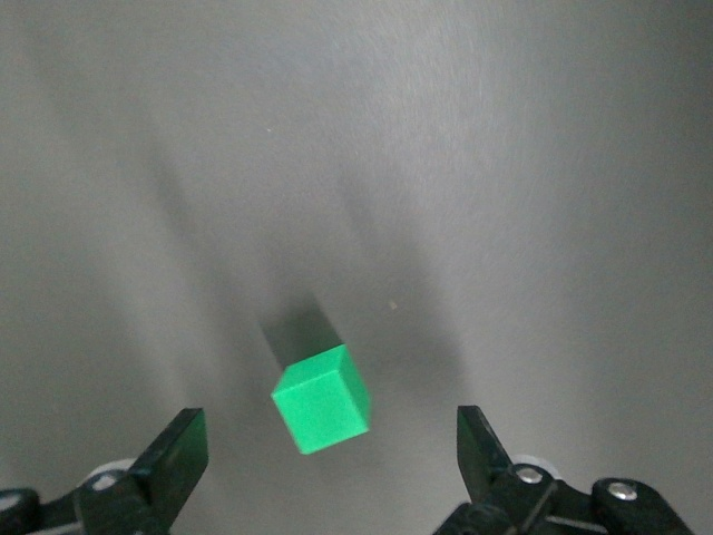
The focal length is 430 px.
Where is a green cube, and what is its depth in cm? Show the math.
Pixel: (320, 396)
Edge pixels: (305, 359), (339, 441)
Apparent size = sqrt((339 - 305)^2 + (441 - 359)^2) = 89 px
Physical size: about 4.6 cm
Depth = focal length * physical size / apparent size = 430 * 4.6 / 89 = 22.2 cm
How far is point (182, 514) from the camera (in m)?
0.263
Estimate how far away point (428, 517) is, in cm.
25.4
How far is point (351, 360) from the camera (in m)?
0.237
